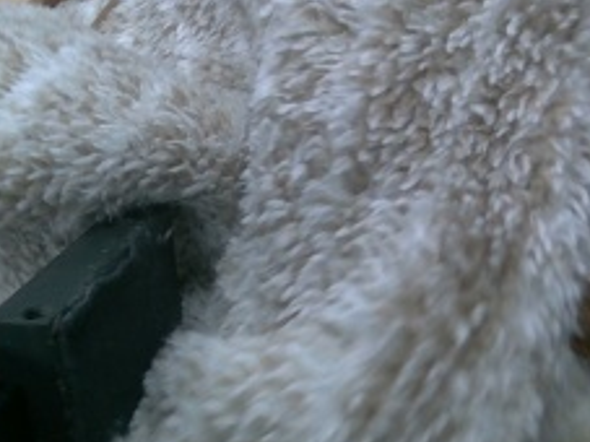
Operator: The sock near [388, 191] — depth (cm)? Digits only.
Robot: 7.6
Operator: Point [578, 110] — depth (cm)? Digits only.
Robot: 7.0
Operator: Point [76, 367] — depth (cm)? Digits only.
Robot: 6.6
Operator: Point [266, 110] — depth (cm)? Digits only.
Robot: 8.8
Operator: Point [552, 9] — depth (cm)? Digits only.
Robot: 7.2
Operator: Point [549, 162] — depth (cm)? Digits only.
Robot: 6.9
